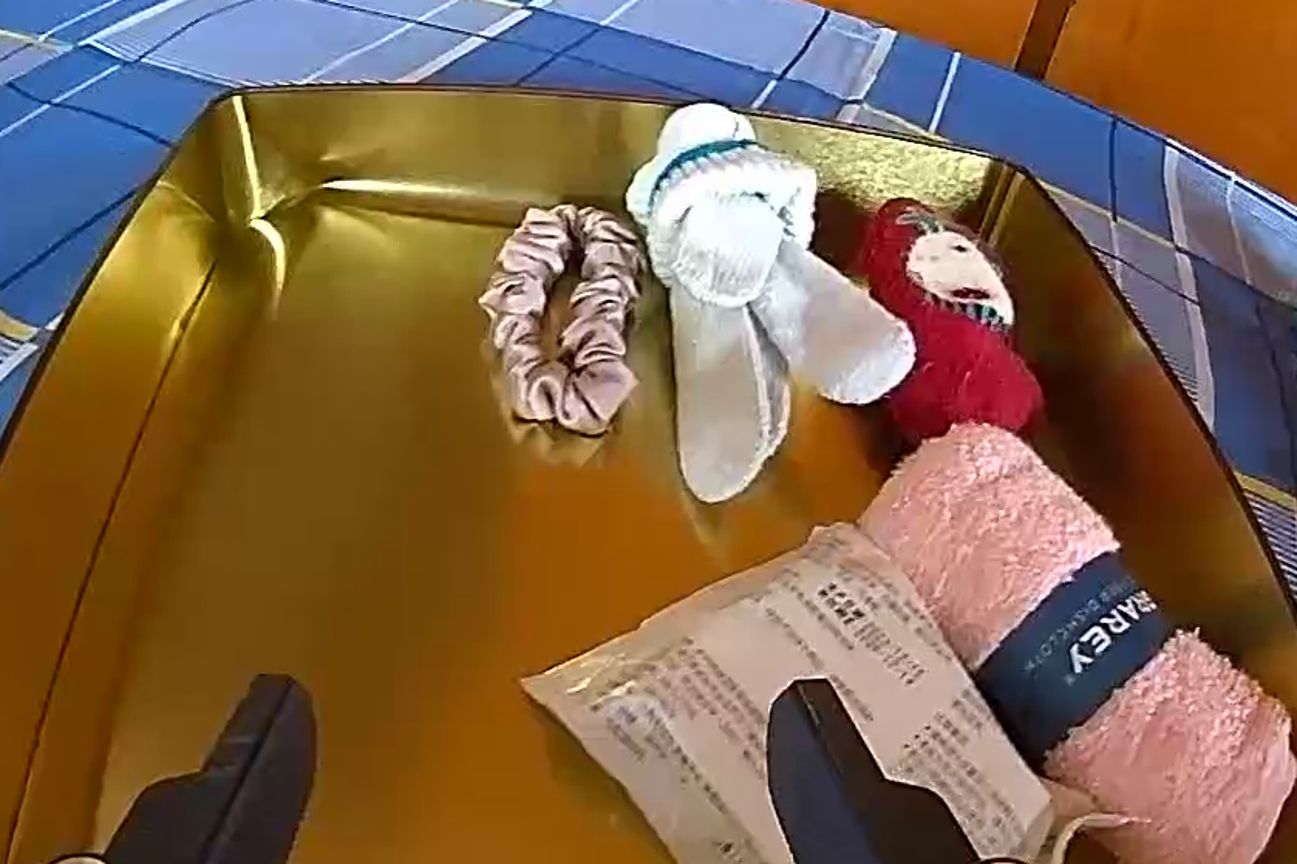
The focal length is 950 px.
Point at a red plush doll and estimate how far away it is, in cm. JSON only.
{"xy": [951, 337], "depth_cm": 24.4}
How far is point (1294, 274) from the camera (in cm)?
36.4
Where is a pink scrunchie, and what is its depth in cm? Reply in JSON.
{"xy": [563, 333], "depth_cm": 24.8}
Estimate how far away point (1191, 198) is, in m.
0.39
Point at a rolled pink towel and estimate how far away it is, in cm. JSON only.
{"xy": [1072, 646], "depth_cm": 17.3}
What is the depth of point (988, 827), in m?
0.15
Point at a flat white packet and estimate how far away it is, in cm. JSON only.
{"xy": [716, 714], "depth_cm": 17.5}
